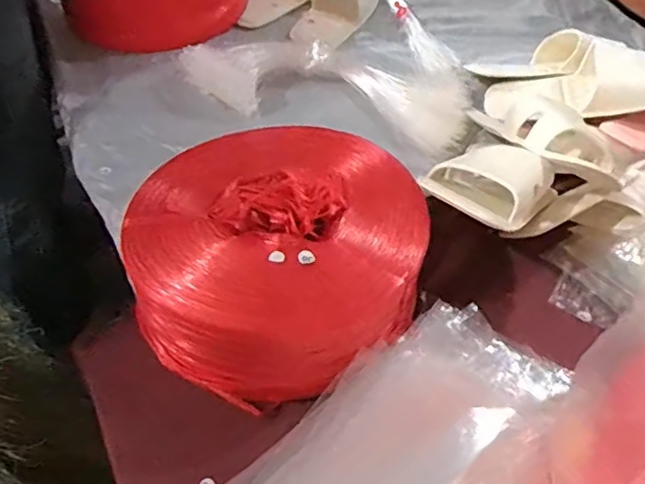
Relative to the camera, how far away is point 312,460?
490 mm

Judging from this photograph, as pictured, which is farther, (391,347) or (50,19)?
(50,19)

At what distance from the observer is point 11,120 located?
88.5 centimetres

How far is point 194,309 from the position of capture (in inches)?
19.22

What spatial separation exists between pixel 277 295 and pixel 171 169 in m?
0.185

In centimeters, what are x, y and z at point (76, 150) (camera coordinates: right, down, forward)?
(-32.2, -12.0, 77.2)

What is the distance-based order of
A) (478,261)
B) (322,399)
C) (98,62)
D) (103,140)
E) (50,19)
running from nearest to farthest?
(322,399) < (478,261) < (103,140) < (98,62) < (50,19)

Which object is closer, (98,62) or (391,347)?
(391,347)

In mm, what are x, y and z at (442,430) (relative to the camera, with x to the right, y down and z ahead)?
(108, 168, 529)

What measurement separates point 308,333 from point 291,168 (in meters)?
0.178

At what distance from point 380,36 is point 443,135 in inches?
10.29

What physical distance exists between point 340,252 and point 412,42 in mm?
592

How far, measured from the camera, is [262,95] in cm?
84.5

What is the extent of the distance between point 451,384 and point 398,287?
11.5cm

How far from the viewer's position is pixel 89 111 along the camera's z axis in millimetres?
825

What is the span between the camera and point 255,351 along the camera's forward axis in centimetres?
51.2

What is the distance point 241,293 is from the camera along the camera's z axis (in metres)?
0.507

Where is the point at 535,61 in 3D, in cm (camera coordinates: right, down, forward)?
(34.1, -28.9, 94.4)

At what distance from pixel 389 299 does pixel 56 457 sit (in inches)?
21.58

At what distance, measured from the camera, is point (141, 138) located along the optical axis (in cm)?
78.9

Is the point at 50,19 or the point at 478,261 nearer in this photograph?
the point at 478,261

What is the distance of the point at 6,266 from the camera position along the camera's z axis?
45.11 inches

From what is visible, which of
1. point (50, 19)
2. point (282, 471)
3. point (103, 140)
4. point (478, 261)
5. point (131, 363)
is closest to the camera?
point (282, 471)
